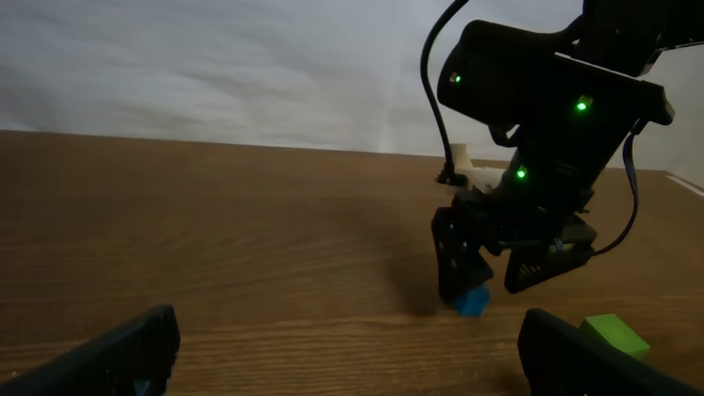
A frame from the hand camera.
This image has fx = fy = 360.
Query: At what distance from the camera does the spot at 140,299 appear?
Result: 304 millimetres.
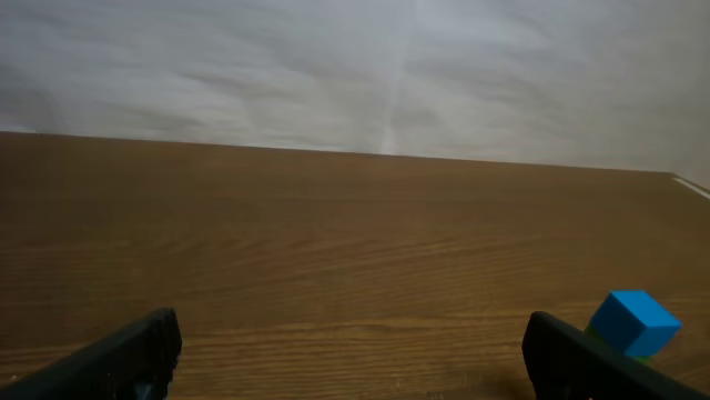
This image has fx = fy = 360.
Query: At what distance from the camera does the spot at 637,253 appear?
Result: 517 millimetres.
